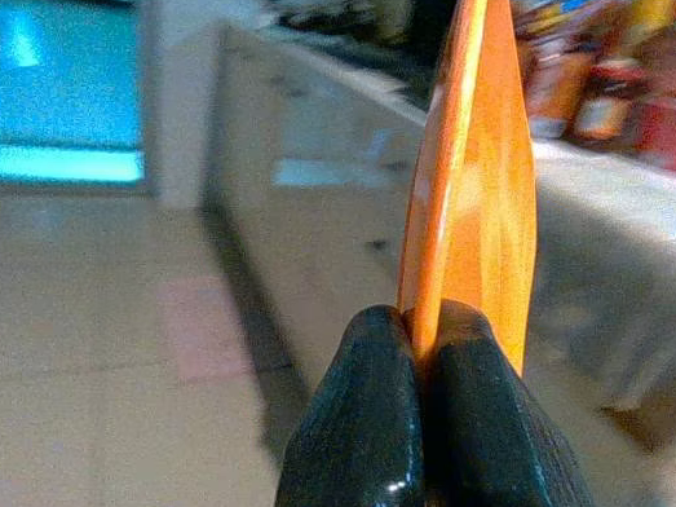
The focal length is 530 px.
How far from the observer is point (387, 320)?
8.0cm

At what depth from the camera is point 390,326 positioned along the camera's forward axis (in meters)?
0.078

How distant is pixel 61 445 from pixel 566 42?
1039 millimetres

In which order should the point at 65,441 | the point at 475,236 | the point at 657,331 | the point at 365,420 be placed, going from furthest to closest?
the point at 65,441, the point at 657,331, the point at 475,236, the point at 365,420

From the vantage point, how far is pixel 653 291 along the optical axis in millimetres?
367

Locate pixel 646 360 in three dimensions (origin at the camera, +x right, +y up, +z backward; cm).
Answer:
(22.4, -7.7, -36.4)

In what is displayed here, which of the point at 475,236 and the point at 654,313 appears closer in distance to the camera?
the point at 475,236

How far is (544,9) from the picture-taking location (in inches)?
24.22

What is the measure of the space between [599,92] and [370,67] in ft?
1.509

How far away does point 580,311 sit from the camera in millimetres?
419

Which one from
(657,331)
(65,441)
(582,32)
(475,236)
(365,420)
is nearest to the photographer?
(365,420)

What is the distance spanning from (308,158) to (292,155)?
9.9cm

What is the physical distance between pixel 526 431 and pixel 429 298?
0.082 ft

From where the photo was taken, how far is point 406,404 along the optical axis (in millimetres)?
64

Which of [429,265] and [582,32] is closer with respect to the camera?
[429,265]

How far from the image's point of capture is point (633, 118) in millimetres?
659

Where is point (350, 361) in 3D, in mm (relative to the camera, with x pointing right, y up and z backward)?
(2, -15, -71)

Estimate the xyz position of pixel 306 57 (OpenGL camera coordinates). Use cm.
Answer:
(-6.0, 38.0, -103.6)

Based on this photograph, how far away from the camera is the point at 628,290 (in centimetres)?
38.5

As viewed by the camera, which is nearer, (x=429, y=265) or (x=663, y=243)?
(x=429, y=265)

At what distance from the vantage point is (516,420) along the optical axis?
0.061 meters
